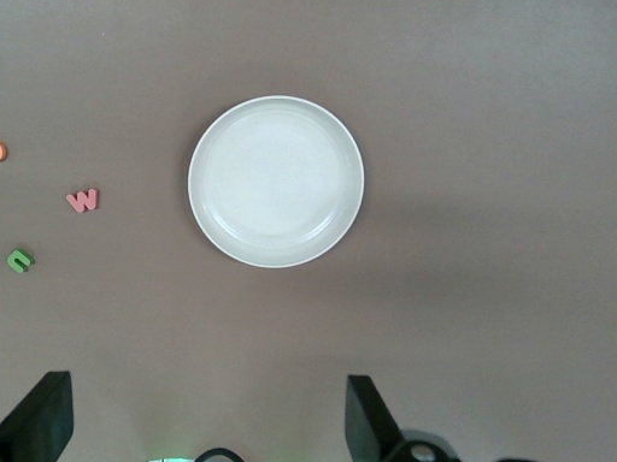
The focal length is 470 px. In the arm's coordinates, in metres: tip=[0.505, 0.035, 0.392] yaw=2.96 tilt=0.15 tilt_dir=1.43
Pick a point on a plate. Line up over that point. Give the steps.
Plate: pixel (277, 169)
Going straight down, the gripper lands at: (228, 180)
Offset right in the image ≈ 0.057 m
Offset up in the image ≈ 0.012 m
Image right, in the arm's axes = (cos(yaw), sin(yaw)) = (cos(2.96), sin(2.96)) = (-0.984, 0.181)
Image up, in the arm's axes = (-sin(yaw), cos(yaw)) = (-0.181, -0.984)
Move = offset right × image right + offset up × image up = 0.057 × (-0.984, 0.181) + 0.012 × (-0.181, -0.984) = (-0.058, -0.001) m
Target = tip + move = (0.505, 0.035) + (-0.058, -0.001) = (0.447, 0.034) m
Distance to move = √((-0.058)² + (-0.001)²) = 0.058 m
Lined up to begin with (within 0.02 m)? 0.058 ≥ 0.02, so no
